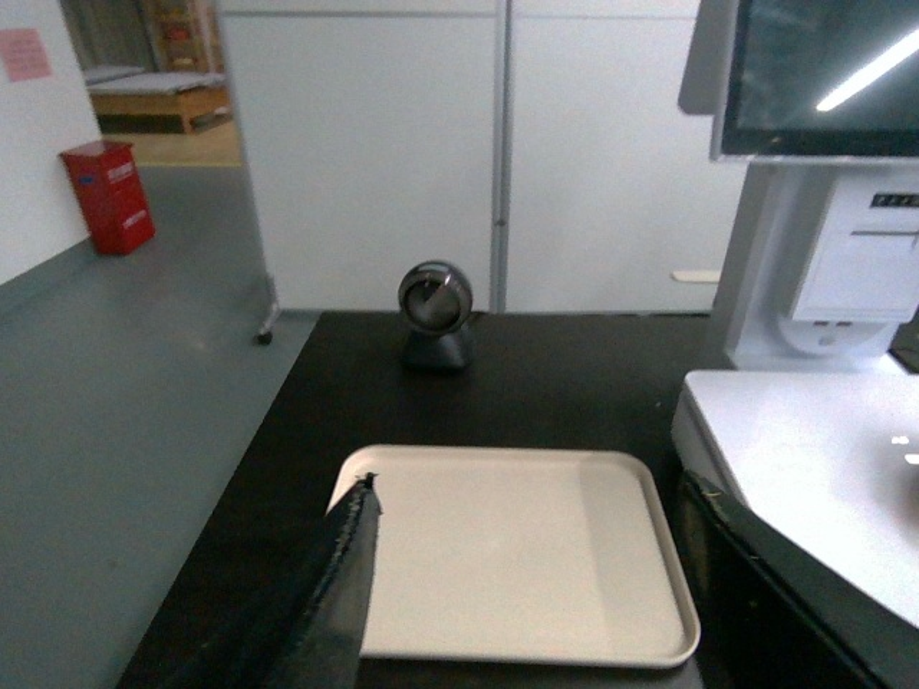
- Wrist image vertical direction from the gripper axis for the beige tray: down
